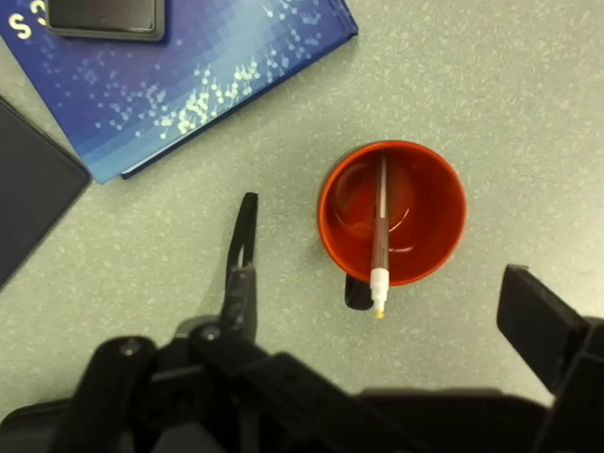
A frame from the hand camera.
Q: From where the camera sits, does the pen near (x=381, y=245) lie nearer than the spot at (x=591, y=60)?
[A] No [B] Yes
A: [B]
Q: What's the distance from my viewpoint to the spot at (x=394, y=62)?
[A] 3.6 inches [B] 13.5 inches [C] 7.0 inches [D] 1.9 inches
A: [B]
Q: How much is the distance from the pen near (x=381, y=245) to the spot at (x=158, y=211)?
[A] 10.0 inches [B] 7.1 inches [C] 14.2 inches
A: [B]
Q: Could you work out the distance between the spot at (x=102, y=309) and the spot at (x=197, y=307)?
[A] 6.7 inches [B] 3.1 inches [C] 4.6 inches
A: [B]
